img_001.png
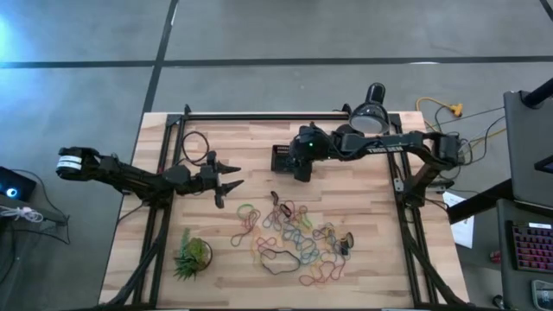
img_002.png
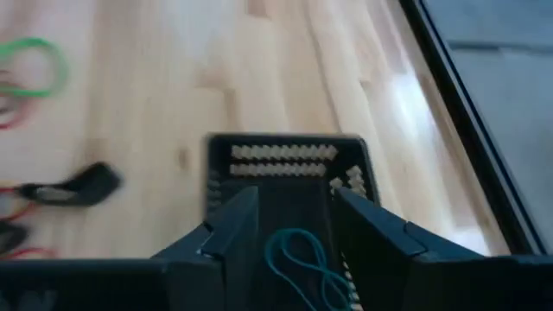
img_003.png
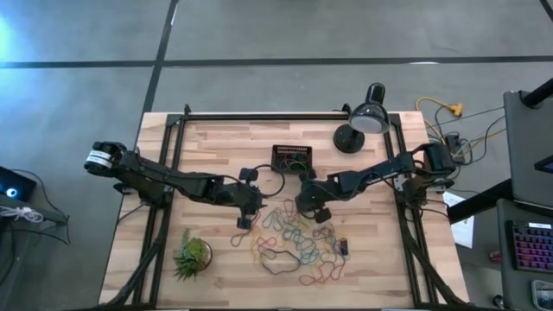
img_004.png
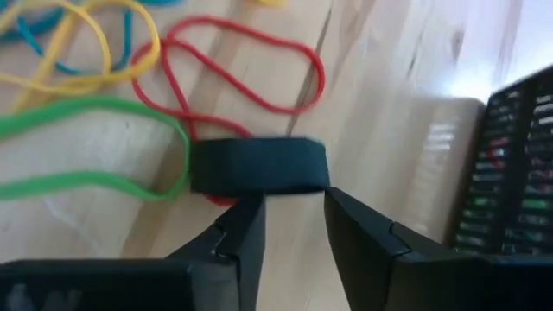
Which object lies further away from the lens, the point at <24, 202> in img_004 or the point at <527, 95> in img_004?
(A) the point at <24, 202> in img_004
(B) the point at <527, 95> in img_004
B
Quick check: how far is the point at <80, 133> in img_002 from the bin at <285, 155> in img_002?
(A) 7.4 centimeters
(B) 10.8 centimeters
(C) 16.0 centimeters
C
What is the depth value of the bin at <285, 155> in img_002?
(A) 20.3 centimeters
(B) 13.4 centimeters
A
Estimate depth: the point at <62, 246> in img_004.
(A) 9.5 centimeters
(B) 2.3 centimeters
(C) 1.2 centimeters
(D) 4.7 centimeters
A
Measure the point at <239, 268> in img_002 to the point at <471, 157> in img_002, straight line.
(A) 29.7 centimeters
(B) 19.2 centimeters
A
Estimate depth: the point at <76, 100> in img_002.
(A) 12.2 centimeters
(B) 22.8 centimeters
B
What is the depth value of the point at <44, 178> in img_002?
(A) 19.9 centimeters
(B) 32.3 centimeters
A
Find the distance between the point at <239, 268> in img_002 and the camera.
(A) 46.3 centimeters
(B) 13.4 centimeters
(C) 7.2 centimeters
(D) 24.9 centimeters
C
